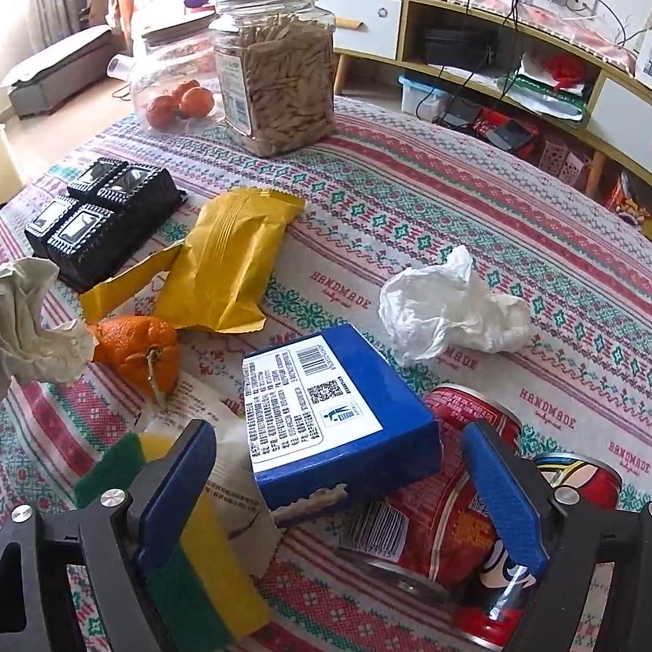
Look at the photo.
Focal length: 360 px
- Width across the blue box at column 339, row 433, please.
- about 54 millimeters
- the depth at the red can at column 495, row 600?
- about 94 millimeters
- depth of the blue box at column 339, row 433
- about 102 millimeters
